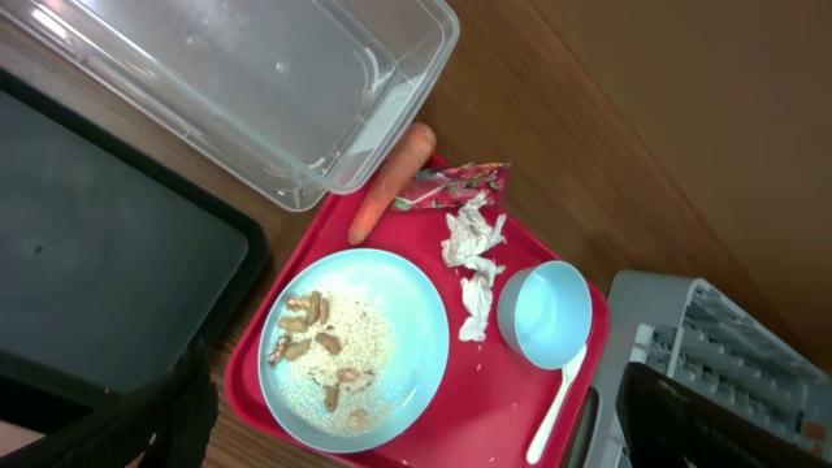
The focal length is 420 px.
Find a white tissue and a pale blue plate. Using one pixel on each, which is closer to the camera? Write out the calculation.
White tissue: at (475, 235), depth ≈ 44.9 cm
Pale blue plate: at (368, 271), depth ≈ 40.3 cm
Compare the depths: 40.3 < 44.9
Closer to the camera: pale blue plate
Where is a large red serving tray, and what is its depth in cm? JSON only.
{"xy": [472, 430], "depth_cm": 46.5}
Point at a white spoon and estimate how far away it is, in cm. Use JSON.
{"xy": [538, 440], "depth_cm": 50.4}
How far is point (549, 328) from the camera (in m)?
0.510
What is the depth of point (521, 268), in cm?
50.4
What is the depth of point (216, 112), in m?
0.348
